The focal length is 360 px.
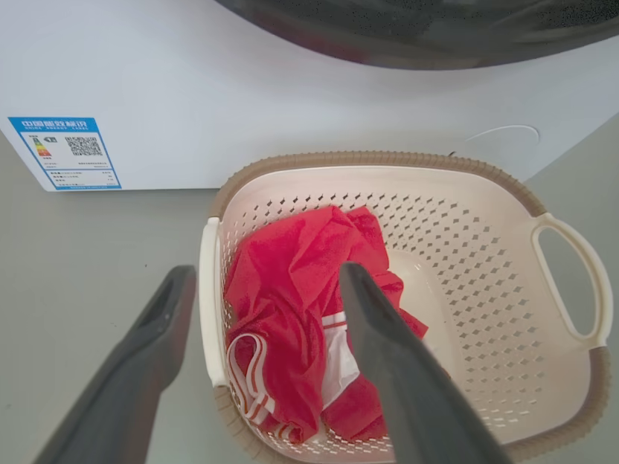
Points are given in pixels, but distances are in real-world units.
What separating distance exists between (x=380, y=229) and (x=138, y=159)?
27.1cm

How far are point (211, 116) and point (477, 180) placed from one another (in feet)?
0.832

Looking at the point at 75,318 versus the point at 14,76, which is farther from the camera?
the point at 75,318

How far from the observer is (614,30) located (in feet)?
0.888

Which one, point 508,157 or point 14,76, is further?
point 508,157

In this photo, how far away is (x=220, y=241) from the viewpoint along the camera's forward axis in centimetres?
28.6

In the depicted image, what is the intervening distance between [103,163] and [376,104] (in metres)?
0.283

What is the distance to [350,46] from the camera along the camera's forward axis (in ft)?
0.833

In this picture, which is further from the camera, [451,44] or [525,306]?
[525,306]

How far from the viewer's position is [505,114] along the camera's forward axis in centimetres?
38.2

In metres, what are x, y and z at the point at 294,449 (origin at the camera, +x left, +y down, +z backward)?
(0.011, 0.152, -0.244)

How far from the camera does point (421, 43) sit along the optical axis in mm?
258

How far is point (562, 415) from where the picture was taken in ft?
0.927

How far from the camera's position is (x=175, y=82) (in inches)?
11.76

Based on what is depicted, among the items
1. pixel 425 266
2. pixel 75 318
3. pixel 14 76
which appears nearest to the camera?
pixel 14 76

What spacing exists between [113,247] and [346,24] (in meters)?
0.322

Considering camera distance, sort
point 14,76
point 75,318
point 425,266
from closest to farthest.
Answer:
point 14,76, point 75,318, point 425,266

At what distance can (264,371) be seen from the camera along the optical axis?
1.010ft

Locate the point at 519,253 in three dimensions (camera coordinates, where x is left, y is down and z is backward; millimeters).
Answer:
(-197, 21, -359)

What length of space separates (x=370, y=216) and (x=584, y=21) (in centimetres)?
21.8

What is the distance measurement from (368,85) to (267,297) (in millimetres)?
211

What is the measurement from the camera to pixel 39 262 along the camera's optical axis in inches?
14.11

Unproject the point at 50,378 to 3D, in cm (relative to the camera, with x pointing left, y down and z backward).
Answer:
(24.7, 14.0, -31.2)
